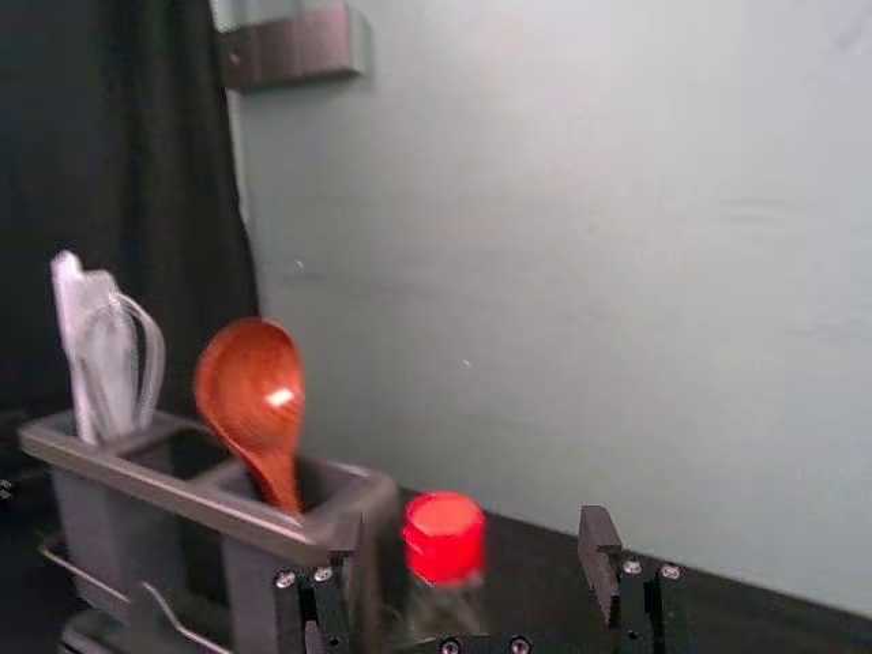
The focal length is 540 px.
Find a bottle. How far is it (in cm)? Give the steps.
Pixel: (443, 532)
Endpoints: (409, 567), (483, 566)
Apparent size = √((483 − 409)² + (567 − 566)²) = 74 px
True size ≈ 2.9 cm
Distance from the camera = focal length × true size ÷ apparent size = 540 × 2.9 ÷ 74 = 21.2 cm
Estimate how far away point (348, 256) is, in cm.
89.1
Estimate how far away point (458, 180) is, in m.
0.772
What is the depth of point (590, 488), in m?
0.788
